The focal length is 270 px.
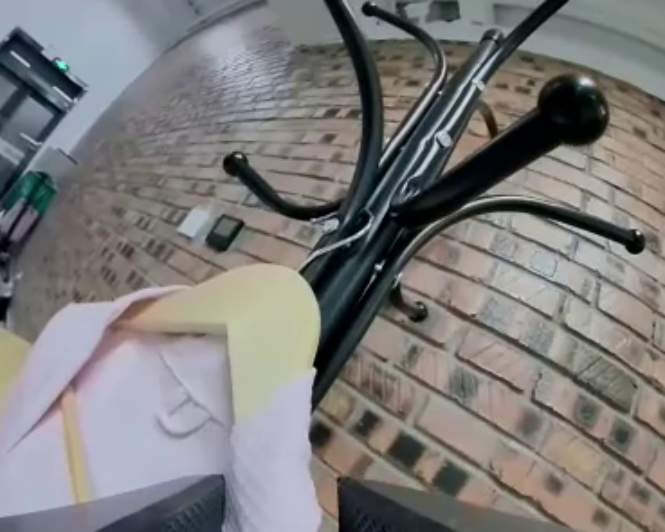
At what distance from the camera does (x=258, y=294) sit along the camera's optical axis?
0.124m

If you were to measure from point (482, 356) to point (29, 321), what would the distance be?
97.90 inches

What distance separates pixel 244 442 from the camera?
81 mm

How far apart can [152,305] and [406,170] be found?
0.564 ft

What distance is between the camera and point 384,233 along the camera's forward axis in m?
0.161

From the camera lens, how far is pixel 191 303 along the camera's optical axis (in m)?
0.128

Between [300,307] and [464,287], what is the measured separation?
395 mm

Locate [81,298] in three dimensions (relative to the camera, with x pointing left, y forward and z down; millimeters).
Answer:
(1107, 916, 83)

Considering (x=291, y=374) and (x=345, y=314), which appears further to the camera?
(x=345, y=314)

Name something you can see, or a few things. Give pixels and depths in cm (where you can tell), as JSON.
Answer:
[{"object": "black coat rack", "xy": [429, 152], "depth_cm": 18.4}, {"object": "pale pink garment", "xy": [123, 403], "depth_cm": 10.5}, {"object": "wooden hanger", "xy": [251, 305]}]

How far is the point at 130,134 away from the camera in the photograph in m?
1.902

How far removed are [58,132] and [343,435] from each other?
6.520 meters

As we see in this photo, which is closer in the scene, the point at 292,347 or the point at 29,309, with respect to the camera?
the point at 292,347

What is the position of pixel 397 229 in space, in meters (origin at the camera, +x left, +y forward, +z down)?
(-0.037, 0.164, -0.021)

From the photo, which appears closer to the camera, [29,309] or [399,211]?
[399,211]

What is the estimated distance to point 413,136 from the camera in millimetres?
192

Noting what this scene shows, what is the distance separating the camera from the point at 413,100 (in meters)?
0.760

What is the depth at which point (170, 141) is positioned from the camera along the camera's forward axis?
1.306 metres
